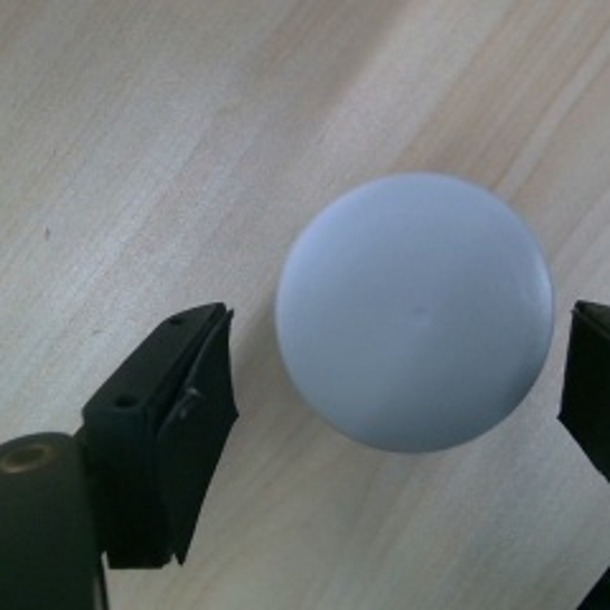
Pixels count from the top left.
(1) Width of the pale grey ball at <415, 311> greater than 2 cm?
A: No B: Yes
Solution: B
